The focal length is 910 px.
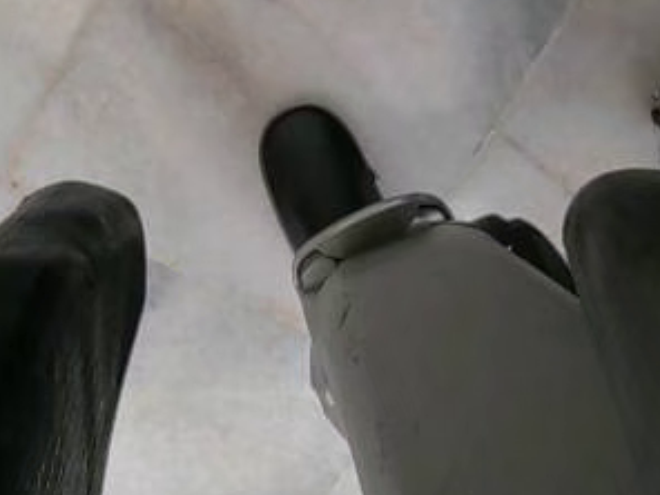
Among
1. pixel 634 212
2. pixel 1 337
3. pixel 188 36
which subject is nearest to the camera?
pixel 1 337

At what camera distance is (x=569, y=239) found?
10.5 cm

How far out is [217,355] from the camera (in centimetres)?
65.6

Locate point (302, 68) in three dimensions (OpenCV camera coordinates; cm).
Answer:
(-1.9, -12.4, 61.9)

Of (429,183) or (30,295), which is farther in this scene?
(429,183)

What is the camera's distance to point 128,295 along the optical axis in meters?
0.096

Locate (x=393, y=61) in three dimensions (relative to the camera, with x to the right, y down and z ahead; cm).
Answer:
(4.4, -12.9, 62.3)

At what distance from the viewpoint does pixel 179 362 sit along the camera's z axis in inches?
25.79

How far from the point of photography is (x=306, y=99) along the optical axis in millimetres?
624

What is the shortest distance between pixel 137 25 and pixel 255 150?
118 millimetres

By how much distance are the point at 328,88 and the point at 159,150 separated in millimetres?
126

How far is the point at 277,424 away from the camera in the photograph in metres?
0.670

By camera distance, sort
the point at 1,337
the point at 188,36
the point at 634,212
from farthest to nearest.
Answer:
the point at 188,36 → the point at 634,212 → the point at 1,337

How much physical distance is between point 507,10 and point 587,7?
5.7 centimetres

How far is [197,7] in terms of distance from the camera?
605 mm

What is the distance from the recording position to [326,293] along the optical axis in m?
0.299

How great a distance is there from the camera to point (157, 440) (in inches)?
26.19

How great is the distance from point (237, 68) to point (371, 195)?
0.127m

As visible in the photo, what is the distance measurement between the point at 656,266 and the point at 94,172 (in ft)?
1.894

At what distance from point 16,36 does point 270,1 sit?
175 millimetres

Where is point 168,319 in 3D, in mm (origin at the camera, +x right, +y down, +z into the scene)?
(-115, 51, 649)

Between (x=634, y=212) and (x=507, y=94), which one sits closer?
(x=634, y=212)
